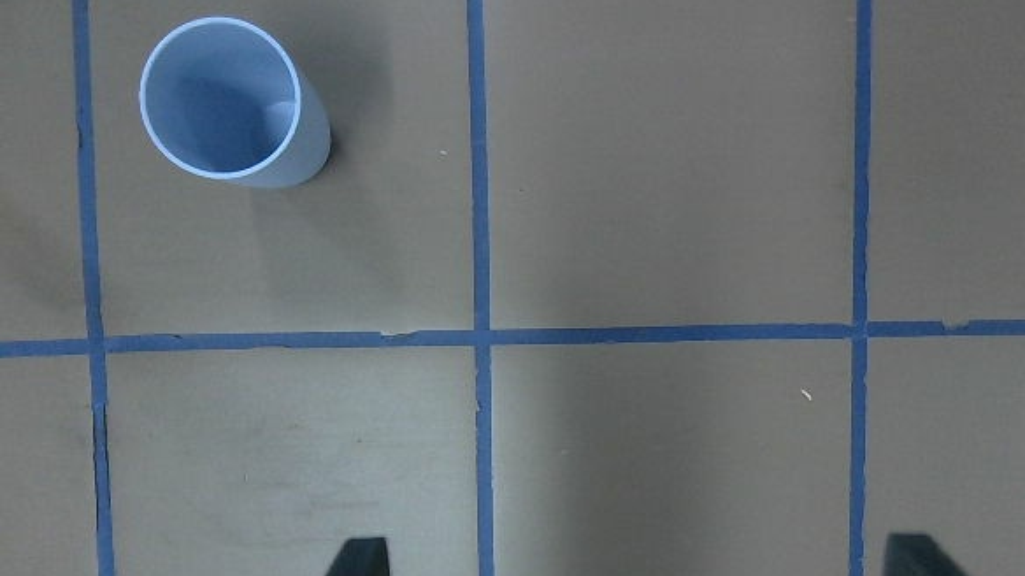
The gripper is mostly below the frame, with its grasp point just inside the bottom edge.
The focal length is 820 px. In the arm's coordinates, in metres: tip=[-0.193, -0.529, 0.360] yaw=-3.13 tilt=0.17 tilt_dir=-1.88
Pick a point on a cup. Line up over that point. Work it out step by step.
Cup: pixel (232, 111)
Going straight down, the gripper lands at: (577, 390)
Offset right in the picture ≈ -0.202 m
Offset up in the picture ≈ 0.169 m
Picture right, in the arm's axes = (cos(yaw), sin(yaw)) = (cos(-3.13), sin(-3.13)) = (-1.000, -0.012)
Picture up, in the arm's axes = (-sin(yaw), cos(yaw)) = (0.012, -1.000)
Move = offset right × picture right + offset up × picture up = -0.202 × (-1.000, -0.012) + 0.169 × (0.012, -1.000) = (0.204, -0.167) m
Goal = tip + move = (-0.193, -0.529) + (0.204, -0.167) = (0.011, -0.696) m
Length of the move = √(0.204² + (-0.167)²) = 0.264 m
Already lined up (within 0.02 m)? 0.264 ≥ 0.02, so no
